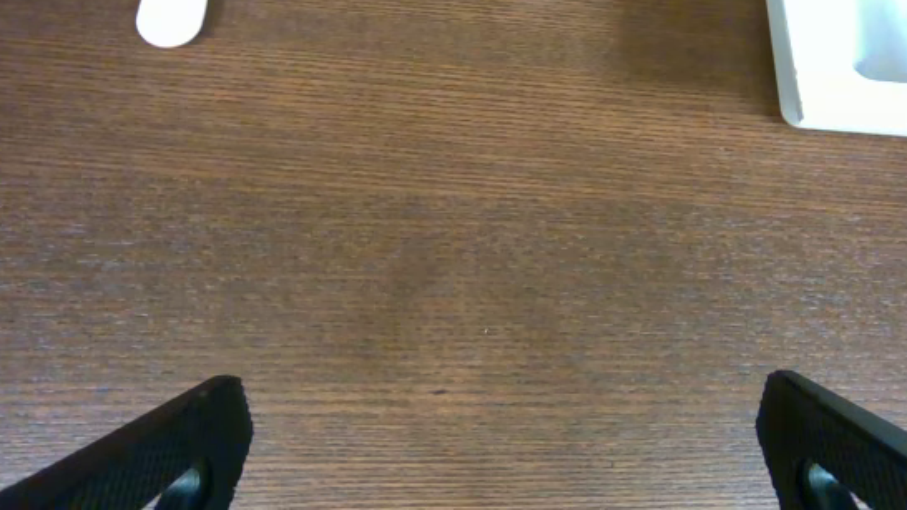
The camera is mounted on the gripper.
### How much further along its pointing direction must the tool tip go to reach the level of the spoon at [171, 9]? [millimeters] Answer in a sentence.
For the fingertips to be even with the spoon at [171, 9], the arm must advance 133 mm.

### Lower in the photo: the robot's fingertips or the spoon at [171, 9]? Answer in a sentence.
In the photo, the robot's fingertips appear lower than the spoon at [171, 9].

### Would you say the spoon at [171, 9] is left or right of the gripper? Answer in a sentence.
Relative to the gripper, the spoon at [171, 9] is on the left.

